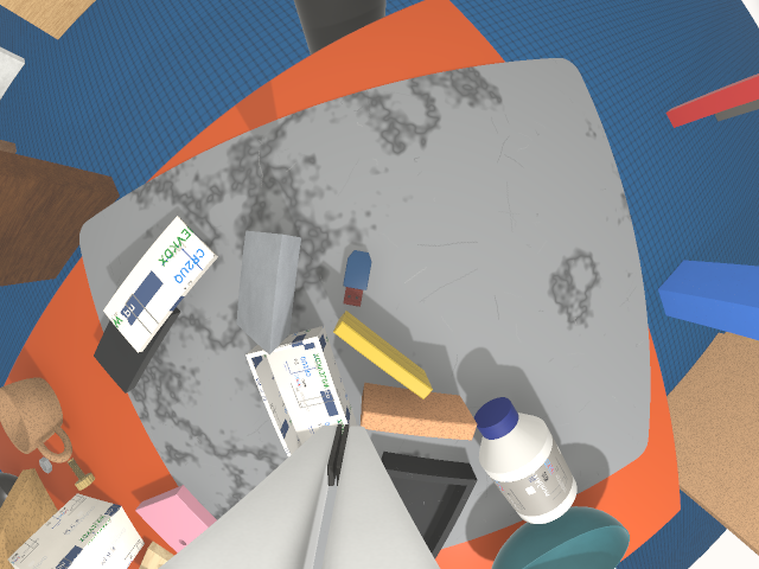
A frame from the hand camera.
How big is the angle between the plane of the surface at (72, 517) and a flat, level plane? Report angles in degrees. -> 90
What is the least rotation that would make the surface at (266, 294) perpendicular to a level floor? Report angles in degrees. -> 39
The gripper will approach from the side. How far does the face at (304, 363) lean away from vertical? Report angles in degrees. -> 90
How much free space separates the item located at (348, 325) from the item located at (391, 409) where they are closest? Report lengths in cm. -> 0.9
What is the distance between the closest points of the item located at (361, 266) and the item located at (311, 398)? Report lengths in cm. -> 2.2
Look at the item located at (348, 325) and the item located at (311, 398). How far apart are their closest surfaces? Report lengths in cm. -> 1.1
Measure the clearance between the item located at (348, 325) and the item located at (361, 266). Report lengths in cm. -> 0.5
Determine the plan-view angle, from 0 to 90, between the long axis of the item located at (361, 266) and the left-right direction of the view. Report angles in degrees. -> 79
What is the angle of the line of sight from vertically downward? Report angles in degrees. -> 6
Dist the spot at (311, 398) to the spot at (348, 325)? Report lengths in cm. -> 7.9
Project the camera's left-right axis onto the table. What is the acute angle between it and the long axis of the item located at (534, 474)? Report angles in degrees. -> 55
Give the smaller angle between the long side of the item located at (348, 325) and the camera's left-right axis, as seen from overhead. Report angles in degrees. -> 39
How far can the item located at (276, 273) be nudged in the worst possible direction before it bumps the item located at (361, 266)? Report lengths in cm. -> 3.4
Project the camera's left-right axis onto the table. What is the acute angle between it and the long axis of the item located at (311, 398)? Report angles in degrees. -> 74
